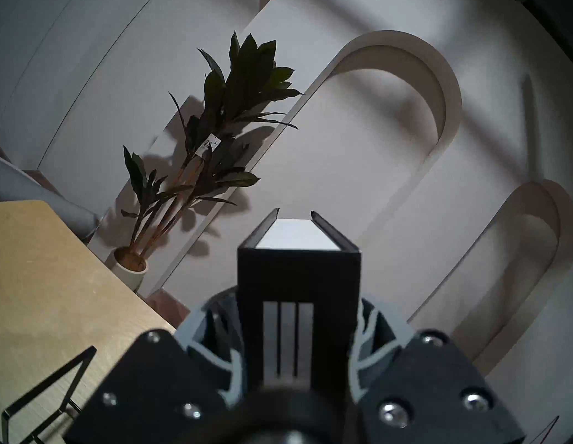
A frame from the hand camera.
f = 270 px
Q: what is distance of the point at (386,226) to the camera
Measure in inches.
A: Estimated at 57.4 in.
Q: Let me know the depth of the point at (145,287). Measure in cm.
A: It's 160.0 cm away.
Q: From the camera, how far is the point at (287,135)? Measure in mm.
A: The camera is 1610 mm from the point at (287,135).
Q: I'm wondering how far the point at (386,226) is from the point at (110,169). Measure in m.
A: That's roughly 1.759 m.
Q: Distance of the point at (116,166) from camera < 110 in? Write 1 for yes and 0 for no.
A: 1
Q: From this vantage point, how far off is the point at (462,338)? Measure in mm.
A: I'd say 1715 mm.
